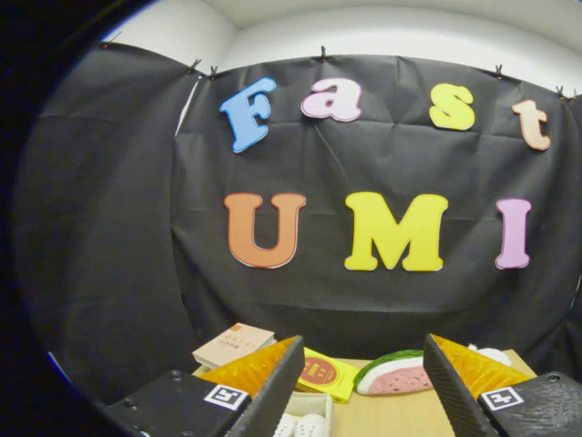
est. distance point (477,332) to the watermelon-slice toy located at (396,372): 463 mm.
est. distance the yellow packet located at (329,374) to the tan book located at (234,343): 305 mm.
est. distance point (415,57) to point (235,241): 1153 mm.
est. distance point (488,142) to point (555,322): 972 mm.
